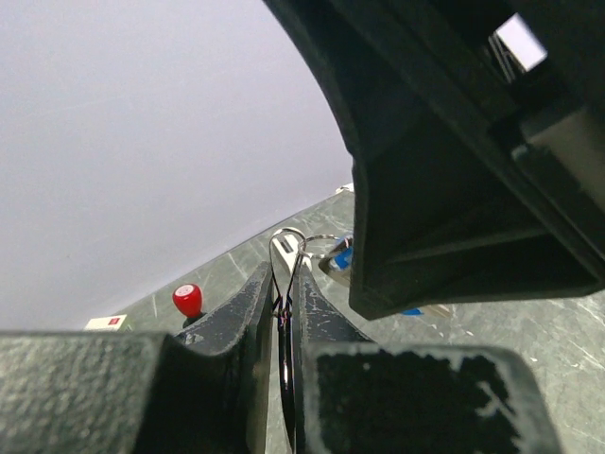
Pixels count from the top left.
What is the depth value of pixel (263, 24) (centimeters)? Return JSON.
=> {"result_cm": 63.9}
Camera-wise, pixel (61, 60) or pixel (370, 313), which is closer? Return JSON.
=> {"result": "pixel (370, 313)"}
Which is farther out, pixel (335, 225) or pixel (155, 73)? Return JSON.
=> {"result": "pixel (335, 225)"}
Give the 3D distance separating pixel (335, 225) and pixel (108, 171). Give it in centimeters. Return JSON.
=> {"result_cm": 40.0}
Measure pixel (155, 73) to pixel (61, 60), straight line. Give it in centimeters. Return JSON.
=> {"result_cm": 12.0}
